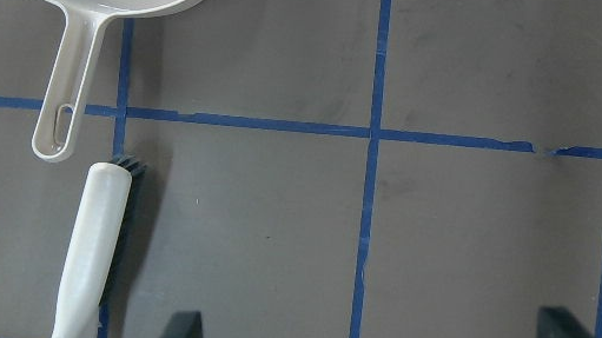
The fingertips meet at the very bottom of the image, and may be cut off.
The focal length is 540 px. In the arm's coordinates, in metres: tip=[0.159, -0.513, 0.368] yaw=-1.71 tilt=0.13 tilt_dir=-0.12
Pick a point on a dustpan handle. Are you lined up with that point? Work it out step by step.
Dustpan handle: pixel (63, 106)
Going straight down, the gripper lands at: (342, 196)
Error right in the image ≈ -0.235 m
Error up in the image ≈ 0.087 m
Image right, in the arm's axes = (cos(yaw), sin(yaw)) = (cos(-1.71), sin(-1.71)) = (-0.139, -0.990)
Image up, in the arm's axes = (-sin(yaw), cos(yaw)) = (0.990, -0.139)
Move = error right · image right + error up · image up = -0.235 · (-0.139, -0.990) + 0.087 · (0.990, -0.139) = (0.119, 0.221) m
Target = tip + move = (0.159, -0.513) + (0.119, 0.221) = (0.278, -0.292) m
Length of the move = √(0.119² + 0.221²) = 0.251 m
Lined up (within 0.02 m)? 0.251 ≥ 0.02, so no
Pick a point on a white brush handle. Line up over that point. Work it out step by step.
White brush handle: pixel (107, 183)
Going straight down, the gripper lands at: (342, 196)
Error right in the image ≈ -0.201 m
Error up in the image ≈ 0.022 m
Image right, in the arm's axes = (cos(yaw), sin(yaw)) = (cos(-1.71), sin(-1.71)) = (-0.139, -0.990)
Image up, in the arm's axes = (-sin(yaw), cos(yaw)) = (0.990, -0.139)
Move = error right · image right + error up · image up = -0.201 · (-0.139, -0.990) + 0.022 · (0.990, -0.139) = (0.050, 0.196) m
Target = tip + move = (0.159, -0.513) + (0.050, 0.196) = (0.209, -0.317) m
Length of the move = √(0.050² + 0.196²) = 0.202 m
Lined up before the move (within 0.02 m)? 0.202 ≥ 0.02, so no
